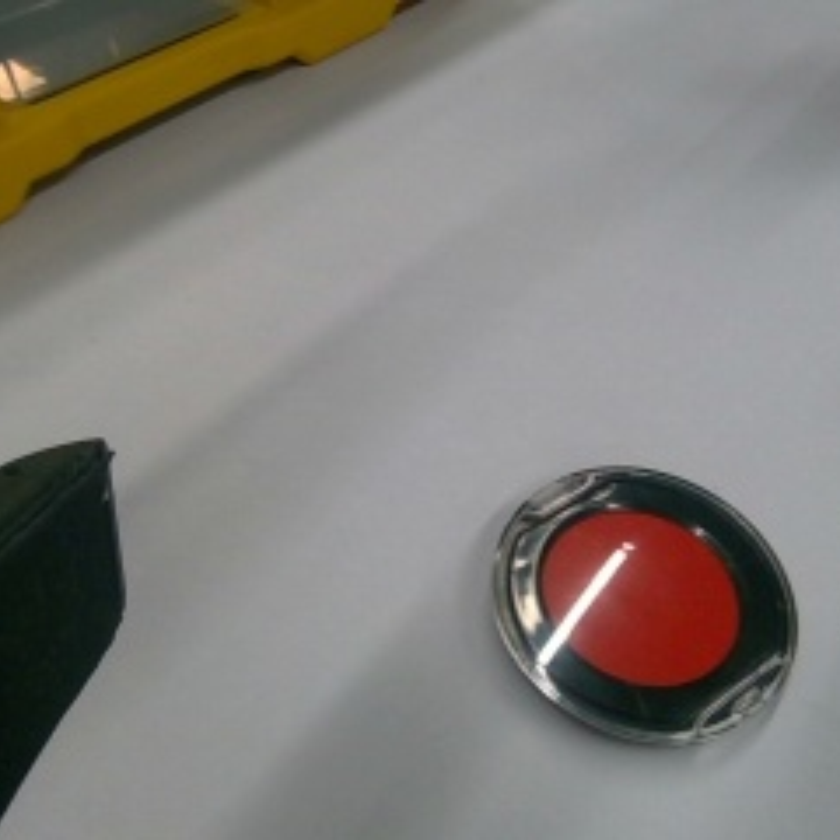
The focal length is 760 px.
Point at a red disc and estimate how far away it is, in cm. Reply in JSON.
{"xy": [635, 582], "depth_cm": 15.7}
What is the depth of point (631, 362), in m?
0.213
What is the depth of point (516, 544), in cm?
16.4
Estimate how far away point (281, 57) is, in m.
0.309
